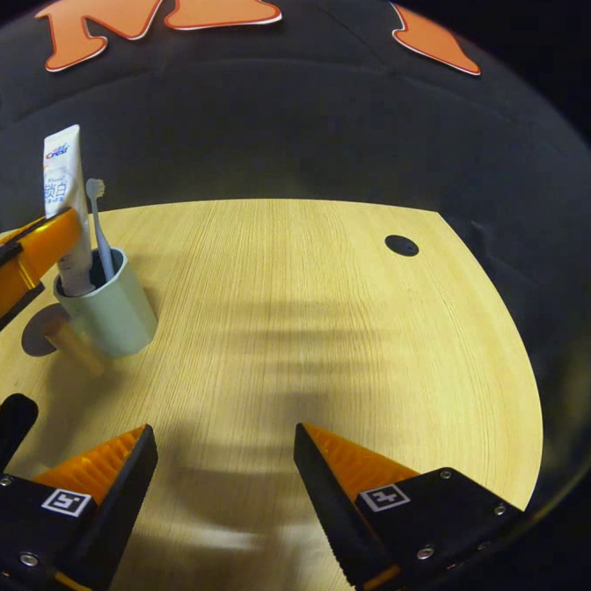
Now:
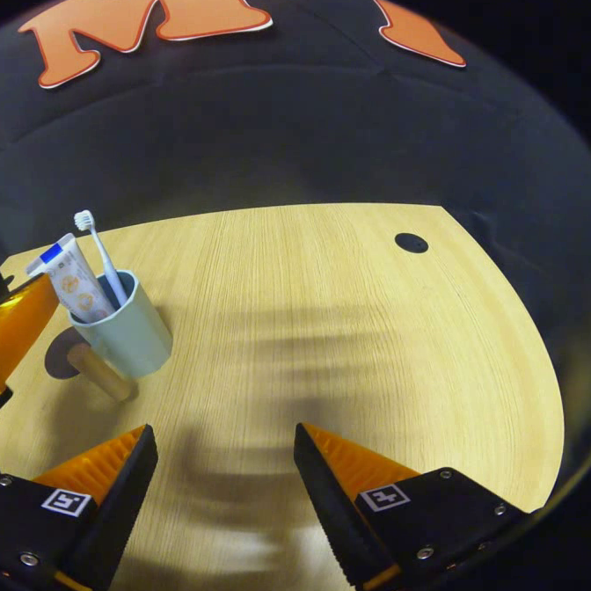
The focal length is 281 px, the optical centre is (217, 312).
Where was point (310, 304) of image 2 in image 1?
[290, 298]
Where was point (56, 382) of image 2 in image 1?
[31, 359]
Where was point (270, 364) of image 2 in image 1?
[243, 356]
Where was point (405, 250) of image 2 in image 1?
[395, 252]
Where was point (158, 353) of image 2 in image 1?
[140, 335]
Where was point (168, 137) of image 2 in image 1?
[166, 123]
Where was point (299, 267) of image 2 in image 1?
[283, 261]
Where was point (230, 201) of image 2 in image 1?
[222, 191]
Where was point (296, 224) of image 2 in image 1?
[286, 218]
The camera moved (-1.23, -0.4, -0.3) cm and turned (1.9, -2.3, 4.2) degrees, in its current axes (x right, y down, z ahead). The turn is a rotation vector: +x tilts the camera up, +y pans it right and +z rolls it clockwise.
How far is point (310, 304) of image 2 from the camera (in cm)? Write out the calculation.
In image 1: (290, 298)
Lens distortion: small
Corrected for the turn = (290, 298) rotated by (-1.9, 2.3, -4.2) degrees = (301, 301)
Parallax in x = 301 − 310 = -9 px, too small to triangulate
Depth by eye ≈ 30.2 cm
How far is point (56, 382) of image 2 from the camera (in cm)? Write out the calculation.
In image 1: (31, 359)
Lens distortion: too large to triangulate
Depth by eye ≈ 31.0 cm
